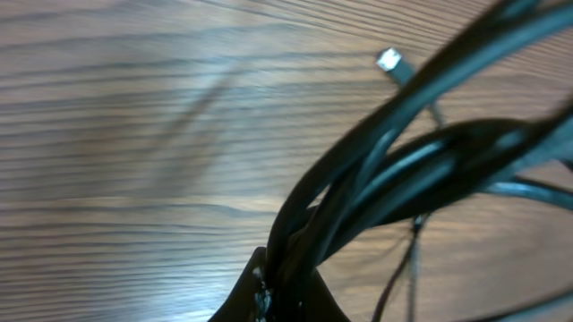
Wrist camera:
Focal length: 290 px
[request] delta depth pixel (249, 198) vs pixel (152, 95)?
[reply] 3.0 centimetres
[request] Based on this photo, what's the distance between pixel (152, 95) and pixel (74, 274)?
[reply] 11.7 centimetres
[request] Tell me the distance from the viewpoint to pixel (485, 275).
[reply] 31.2 centimetres
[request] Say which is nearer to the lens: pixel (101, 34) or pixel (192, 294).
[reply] pixel (101, 34)
